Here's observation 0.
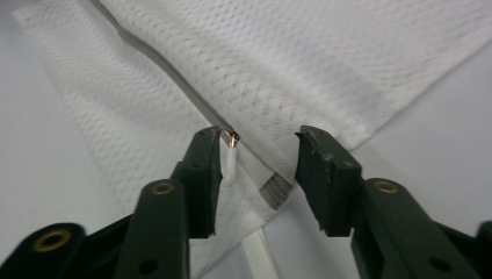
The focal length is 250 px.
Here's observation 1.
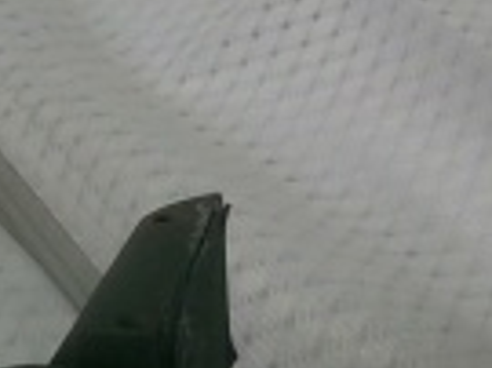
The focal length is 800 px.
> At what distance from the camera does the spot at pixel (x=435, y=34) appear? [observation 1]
about 183 mm
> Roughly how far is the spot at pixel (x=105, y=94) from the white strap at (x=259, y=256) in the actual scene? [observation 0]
about 149 mm
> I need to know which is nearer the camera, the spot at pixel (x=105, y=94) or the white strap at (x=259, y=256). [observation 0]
the white strap at (x=259, y=256)
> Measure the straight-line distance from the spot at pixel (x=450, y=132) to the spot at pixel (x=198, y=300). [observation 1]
about 100 mm
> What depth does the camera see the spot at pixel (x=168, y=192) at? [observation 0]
about 67 mm
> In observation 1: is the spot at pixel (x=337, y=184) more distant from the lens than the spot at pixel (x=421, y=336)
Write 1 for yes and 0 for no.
1
